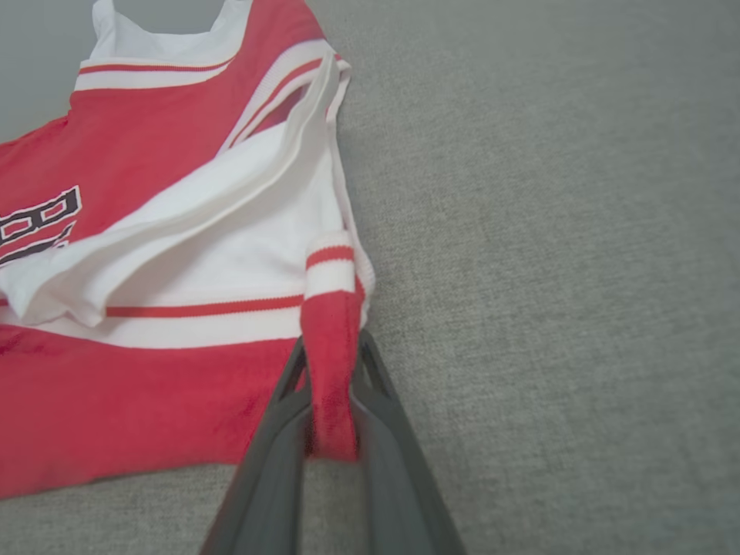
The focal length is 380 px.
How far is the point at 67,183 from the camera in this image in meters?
0.176

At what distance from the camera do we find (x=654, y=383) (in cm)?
9.2

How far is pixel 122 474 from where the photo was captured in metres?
0.099

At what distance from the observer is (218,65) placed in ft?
0.647

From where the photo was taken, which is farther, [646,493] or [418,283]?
[418,283]

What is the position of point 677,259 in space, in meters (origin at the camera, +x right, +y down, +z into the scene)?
(0.081, -0.005, 0.108)

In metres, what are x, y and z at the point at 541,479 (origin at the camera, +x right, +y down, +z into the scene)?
(0.037, 0.044, 0.086)

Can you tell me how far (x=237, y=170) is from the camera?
12.3 cm

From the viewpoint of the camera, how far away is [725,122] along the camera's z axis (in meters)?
0.130

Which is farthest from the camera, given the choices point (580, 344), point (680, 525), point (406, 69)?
point (406, 69)

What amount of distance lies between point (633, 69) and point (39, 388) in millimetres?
239

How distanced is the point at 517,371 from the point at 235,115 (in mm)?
152

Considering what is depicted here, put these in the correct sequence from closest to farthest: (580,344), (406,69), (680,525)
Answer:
(680,525) → (580,344) → (406,69)

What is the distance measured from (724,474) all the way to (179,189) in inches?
6.32

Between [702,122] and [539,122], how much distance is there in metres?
0.050

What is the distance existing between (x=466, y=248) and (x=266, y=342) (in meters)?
0.065

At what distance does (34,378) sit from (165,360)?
0.050 metres

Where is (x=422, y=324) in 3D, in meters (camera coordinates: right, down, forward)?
(0.014, 0.013, 0.107)

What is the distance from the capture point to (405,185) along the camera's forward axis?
13.3 cm

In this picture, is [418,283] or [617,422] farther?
[418,283]

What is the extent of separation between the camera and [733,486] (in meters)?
0.081

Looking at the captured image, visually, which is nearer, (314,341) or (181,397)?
(314,341)

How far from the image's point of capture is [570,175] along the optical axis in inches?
5.01
